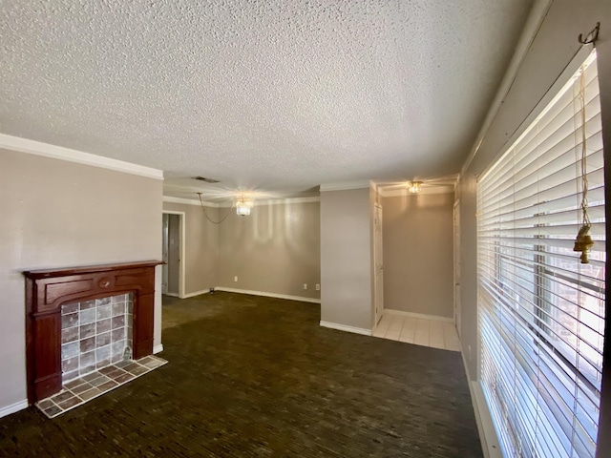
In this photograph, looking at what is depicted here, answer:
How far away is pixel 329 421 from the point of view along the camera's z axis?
2084 millimetres

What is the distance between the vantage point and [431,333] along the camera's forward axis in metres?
3.94

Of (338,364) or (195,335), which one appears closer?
(338,364)

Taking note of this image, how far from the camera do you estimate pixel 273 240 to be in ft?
20.6

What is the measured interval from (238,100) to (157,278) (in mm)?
2725

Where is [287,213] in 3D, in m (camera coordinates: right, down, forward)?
(-0.43, -0.38, 6.11)

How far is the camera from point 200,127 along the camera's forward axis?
1959mm

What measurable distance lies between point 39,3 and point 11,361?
2.82 metres

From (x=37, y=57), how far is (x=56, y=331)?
244 centimetres

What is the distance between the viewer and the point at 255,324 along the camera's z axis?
435cm

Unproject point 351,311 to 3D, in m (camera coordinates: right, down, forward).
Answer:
(0.74, 1.31, 4.02)

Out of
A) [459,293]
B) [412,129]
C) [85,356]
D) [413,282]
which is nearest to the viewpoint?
[412,129]

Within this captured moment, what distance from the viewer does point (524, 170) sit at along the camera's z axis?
1.17 metres

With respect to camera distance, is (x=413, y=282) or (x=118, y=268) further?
(x=413, y=282)

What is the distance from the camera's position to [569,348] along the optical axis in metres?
0.83

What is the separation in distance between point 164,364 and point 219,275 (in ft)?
13.3

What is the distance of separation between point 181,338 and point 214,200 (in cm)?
350

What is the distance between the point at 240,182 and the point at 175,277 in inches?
144

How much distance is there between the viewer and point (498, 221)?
5.28ft

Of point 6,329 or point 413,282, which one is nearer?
point 6,329

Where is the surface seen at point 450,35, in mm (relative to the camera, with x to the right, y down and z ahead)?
(599, -801, 1047)

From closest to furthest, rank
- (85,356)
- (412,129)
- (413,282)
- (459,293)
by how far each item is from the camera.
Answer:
(412,129), (85,356), (459,293), (413,282)

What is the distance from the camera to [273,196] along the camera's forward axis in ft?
18.4
